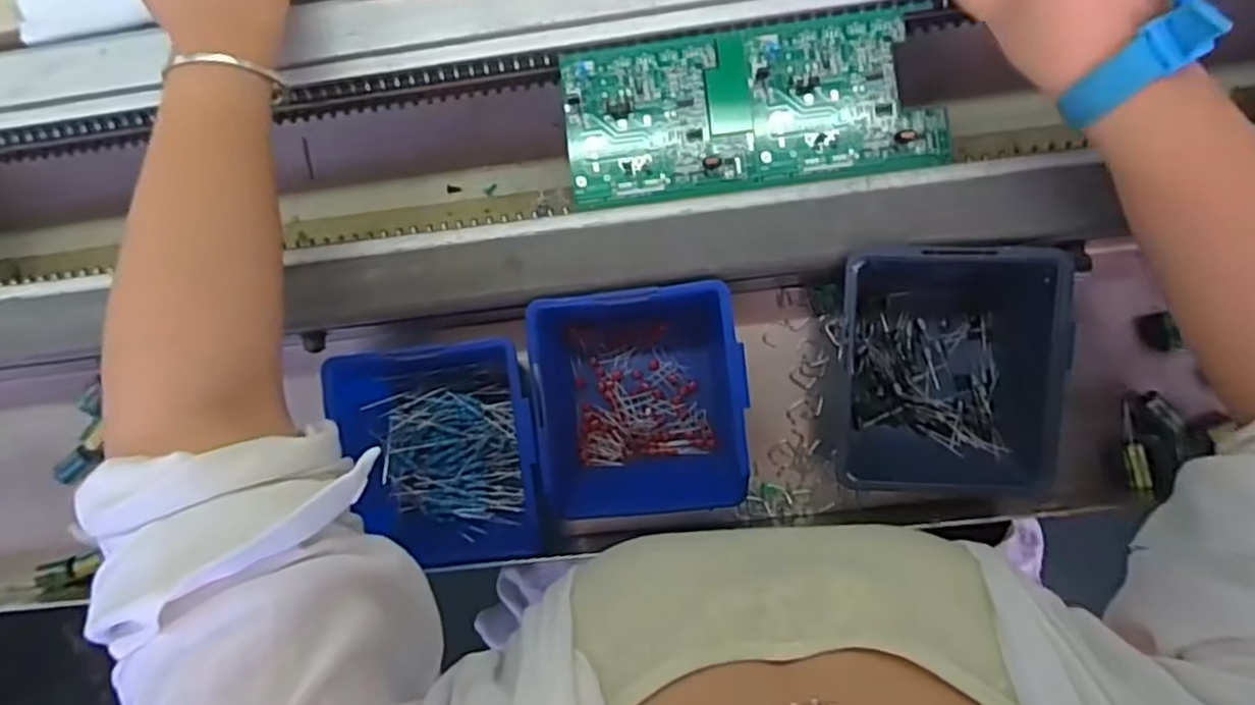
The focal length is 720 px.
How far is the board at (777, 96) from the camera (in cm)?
42.7
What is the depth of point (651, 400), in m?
0.409
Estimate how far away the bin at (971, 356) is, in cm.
42.5
